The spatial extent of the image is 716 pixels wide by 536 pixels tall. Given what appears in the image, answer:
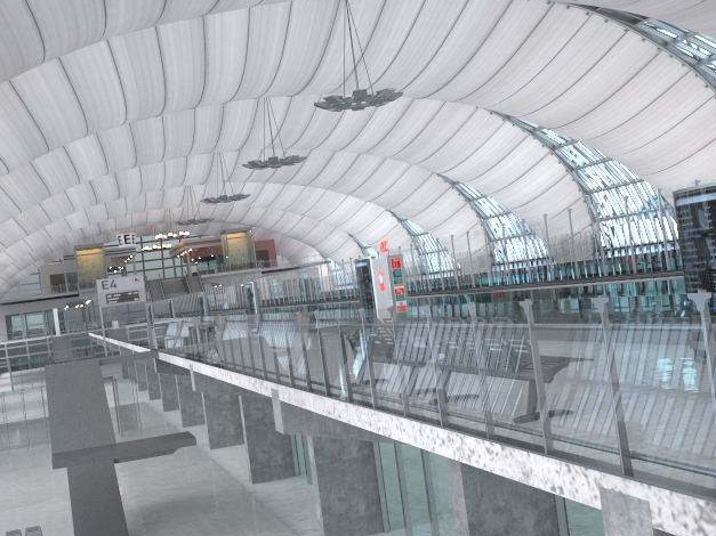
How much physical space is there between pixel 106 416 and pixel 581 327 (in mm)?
24406

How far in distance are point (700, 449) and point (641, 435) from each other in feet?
1.79

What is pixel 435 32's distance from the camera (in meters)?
49.3

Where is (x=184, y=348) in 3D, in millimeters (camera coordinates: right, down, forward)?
(-4421, 2052, 25841)

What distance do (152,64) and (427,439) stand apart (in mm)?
39513

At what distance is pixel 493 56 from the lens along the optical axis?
5155 cm

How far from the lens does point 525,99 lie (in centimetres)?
5570

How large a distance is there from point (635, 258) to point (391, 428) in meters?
8.15

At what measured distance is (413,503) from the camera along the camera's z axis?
2354 cm

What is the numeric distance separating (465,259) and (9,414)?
1377 inches

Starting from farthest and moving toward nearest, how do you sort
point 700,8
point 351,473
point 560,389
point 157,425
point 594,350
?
point 157,425
point 700,8
point 351,473
point 560,389
point 594,350

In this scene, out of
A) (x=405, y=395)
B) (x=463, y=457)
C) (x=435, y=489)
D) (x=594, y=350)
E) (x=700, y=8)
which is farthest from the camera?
(x=700, y=8)

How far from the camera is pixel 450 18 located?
48.5 meters

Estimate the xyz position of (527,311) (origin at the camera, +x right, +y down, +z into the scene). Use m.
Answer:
(1.15, 0.30, 6.85)

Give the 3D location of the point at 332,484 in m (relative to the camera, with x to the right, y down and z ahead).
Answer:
(-0.63, 5.48, 25.66)

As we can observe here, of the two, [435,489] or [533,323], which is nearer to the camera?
[533,323]

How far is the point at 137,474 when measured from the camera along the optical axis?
39741mm

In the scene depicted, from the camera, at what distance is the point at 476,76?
175 ft

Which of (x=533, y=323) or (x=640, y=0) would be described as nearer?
(x=533, y=323)

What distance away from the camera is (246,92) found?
52285mm

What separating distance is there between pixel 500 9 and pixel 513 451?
143ft

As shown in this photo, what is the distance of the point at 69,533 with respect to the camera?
30491 millimetres

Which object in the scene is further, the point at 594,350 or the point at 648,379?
the point at 594,350
